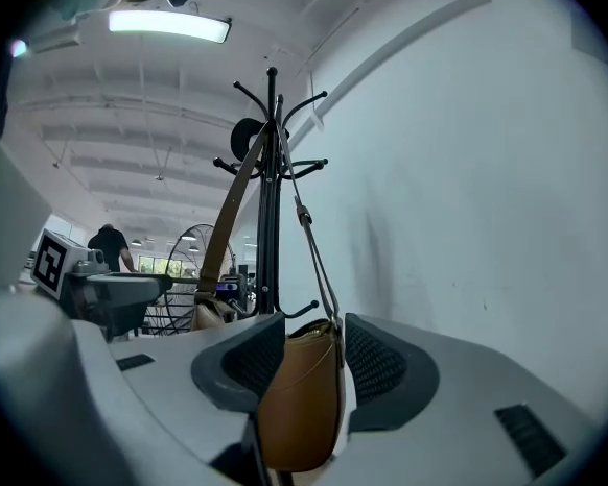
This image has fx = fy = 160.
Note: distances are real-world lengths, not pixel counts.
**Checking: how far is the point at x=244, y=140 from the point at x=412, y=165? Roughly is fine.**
The point at x=412, y=165 lies at a distance from the point at x=244, y=140 of about 52cm.

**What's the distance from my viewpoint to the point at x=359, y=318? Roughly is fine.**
The picture puts the point at x=359, y=318 at a depth of 10cm.

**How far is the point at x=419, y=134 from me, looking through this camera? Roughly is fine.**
The point at x=419, y=134 has a depth from the camera of 39cm.

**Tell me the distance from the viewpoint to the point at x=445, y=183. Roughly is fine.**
Seen from the camera, the point at x=445, y=183 lies at a depth of 33cm.

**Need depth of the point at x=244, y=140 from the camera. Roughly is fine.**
The picture puts the point at x=244, y=140 at a depth of 37cm.

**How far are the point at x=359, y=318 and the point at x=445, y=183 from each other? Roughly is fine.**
Straight-line distance, the point at x=359, y=318 to the point at x=445, y=183: 47cm.

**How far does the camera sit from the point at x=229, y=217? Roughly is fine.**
The point at x=229, y=217 has a depth from the camera of 27cm.

